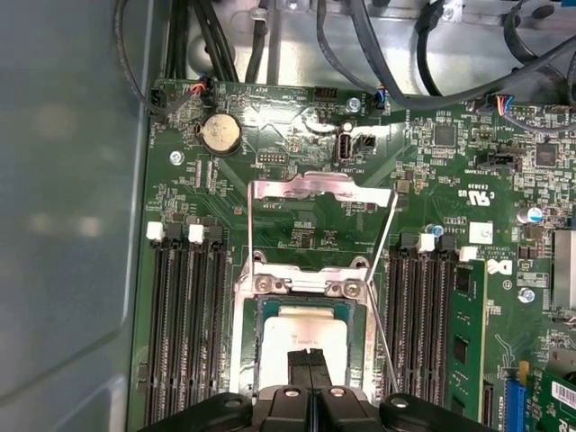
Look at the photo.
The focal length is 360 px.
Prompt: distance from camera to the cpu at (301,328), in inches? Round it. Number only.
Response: 7

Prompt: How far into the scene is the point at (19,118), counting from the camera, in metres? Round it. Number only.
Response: 0.10

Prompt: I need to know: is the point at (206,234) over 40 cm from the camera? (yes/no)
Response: No.

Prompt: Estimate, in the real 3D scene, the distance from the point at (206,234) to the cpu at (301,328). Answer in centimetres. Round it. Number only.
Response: 7

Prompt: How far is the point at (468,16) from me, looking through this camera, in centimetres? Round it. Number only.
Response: 22

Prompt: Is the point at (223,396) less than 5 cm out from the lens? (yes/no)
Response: No.

